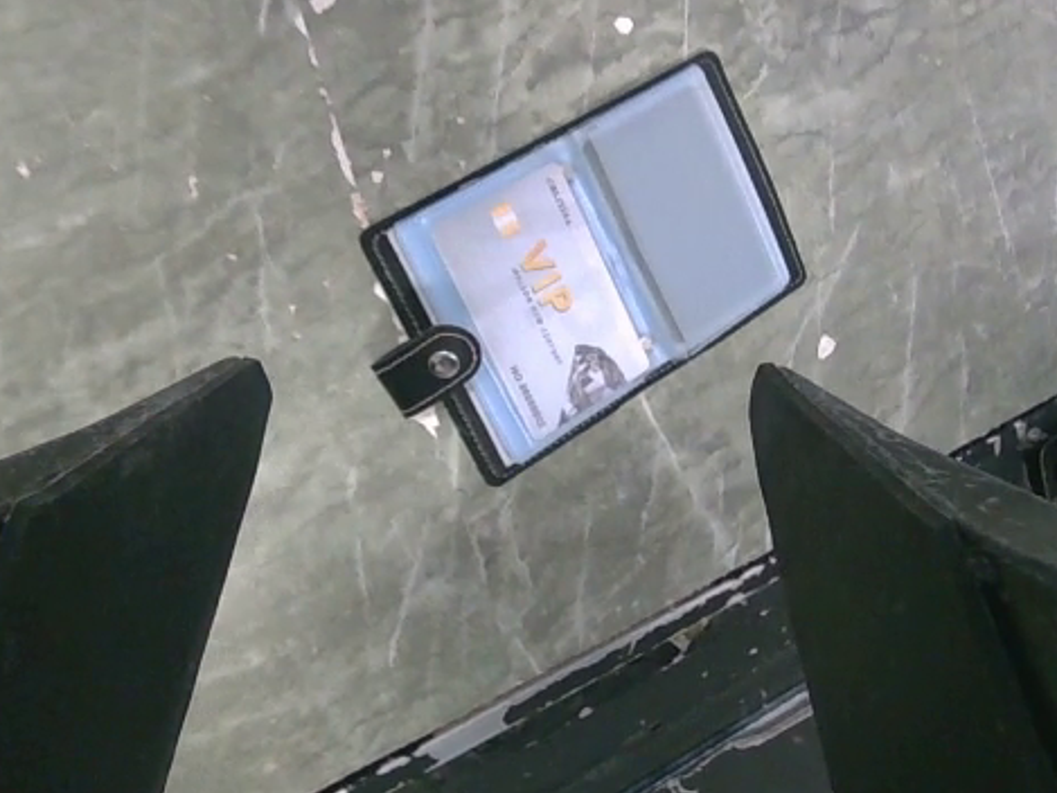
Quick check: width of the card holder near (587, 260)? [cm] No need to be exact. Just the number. 10
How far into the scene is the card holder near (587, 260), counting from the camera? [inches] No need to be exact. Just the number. 13
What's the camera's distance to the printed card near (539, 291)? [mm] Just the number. 315
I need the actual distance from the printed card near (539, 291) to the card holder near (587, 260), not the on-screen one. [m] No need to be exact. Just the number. 0.02
